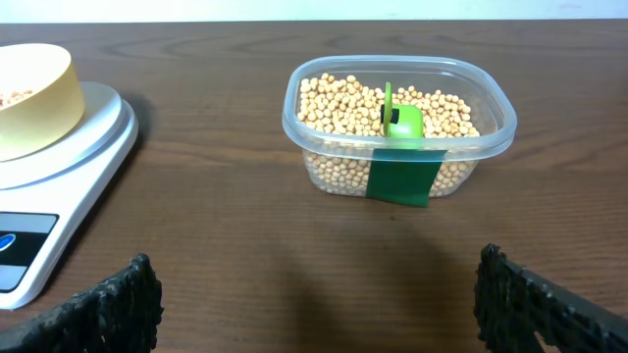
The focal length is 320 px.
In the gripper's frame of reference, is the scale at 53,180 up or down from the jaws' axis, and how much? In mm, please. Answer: Move 36 mm down.
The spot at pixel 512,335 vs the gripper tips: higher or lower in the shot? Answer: In the shot, the spot at pixel 512,335 appears lower than the gripper tips.
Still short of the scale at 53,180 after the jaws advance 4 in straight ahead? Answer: Yes.
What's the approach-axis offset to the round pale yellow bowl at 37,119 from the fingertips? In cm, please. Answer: Roughly 15.3 cm.
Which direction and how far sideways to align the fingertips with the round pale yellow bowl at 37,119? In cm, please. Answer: Probably 20.1 cm to the left.
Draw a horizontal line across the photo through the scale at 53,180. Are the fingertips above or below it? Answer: The fingertips appear below the scale at 53,180 in the photo.
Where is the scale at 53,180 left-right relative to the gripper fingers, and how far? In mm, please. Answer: Just about 204 mm to the left.
